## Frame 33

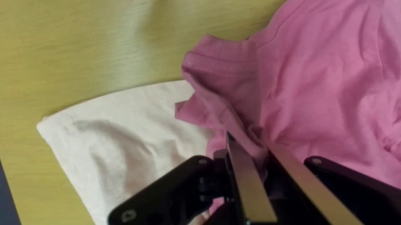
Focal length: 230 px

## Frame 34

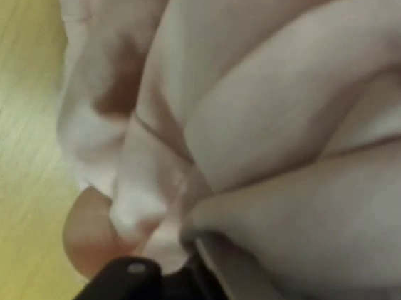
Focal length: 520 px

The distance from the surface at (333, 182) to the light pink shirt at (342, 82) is 0.9 inches.
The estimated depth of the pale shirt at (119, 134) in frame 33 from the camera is 11.4 inches.
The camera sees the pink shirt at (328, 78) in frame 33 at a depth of 8.3 inches.
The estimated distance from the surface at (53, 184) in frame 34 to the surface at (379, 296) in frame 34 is 6.6 inches.
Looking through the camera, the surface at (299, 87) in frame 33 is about 8.5 inches away.
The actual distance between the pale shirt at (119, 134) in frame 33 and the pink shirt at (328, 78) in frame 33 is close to 9.5 inches.
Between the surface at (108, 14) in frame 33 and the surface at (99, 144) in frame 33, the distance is 6.3 inches.
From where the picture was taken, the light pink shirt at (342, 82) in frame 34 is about 4.8 inches away.
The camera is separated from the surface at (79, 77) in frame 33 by 11.4 inches.
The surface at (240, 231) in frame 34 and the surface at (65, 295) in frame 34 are 7.7 inches apart.
